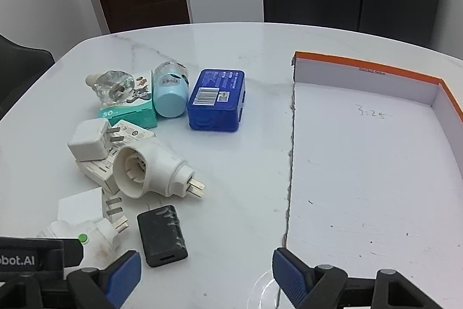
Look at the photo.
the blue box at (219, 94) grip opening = 0.06m
